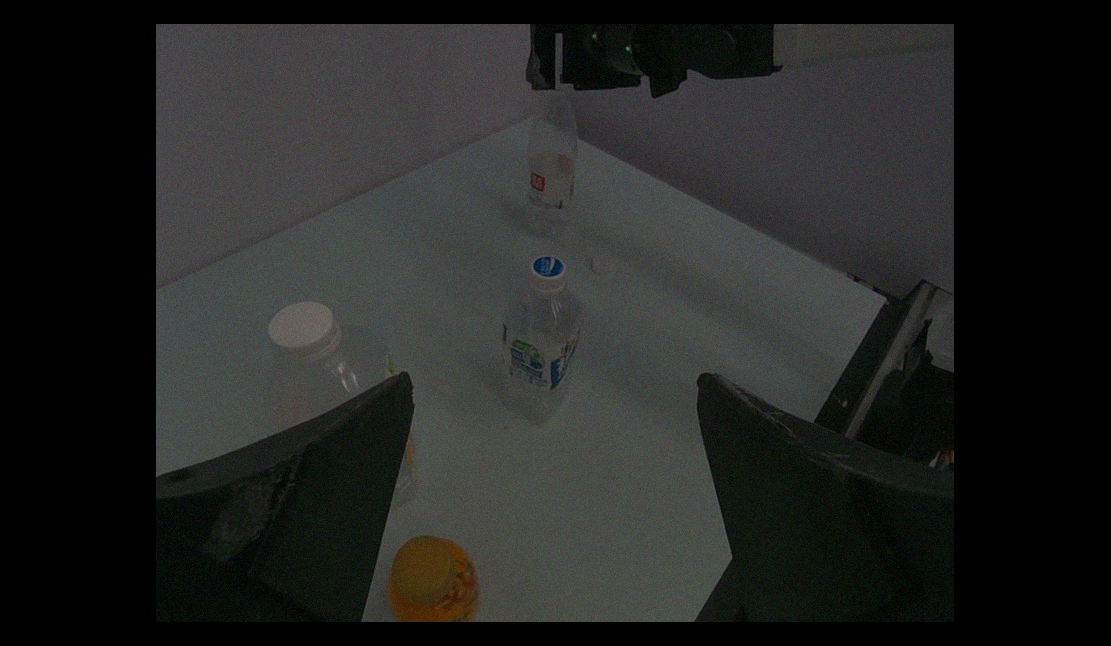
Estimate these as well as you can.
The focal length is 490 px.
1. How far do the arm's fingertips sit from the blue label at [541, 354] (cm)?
28
